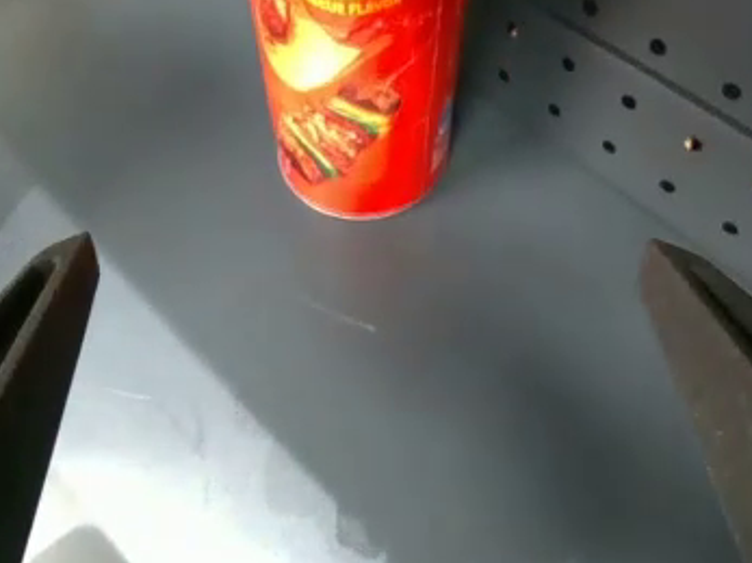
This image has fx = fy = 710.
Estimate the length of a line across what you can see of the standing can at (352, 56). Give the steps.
Real span ≈ 6.1 cm
Opposite edges: (261, 56), (460, 56)
Span in the image = 460 - 261 = 199 px
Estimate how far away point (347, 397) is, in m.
0.251
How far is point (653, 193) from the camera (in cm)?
25.8
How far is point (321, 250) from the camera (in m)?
0.274
